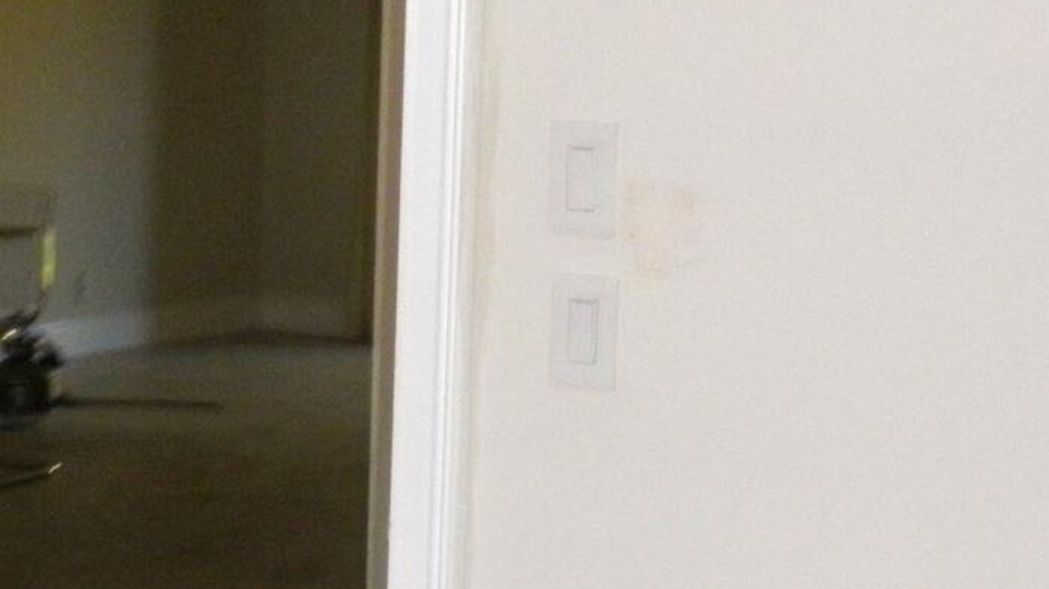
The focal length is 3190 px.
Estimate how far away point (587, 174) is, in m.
3.362
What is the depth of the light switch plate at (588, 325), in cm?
338.7
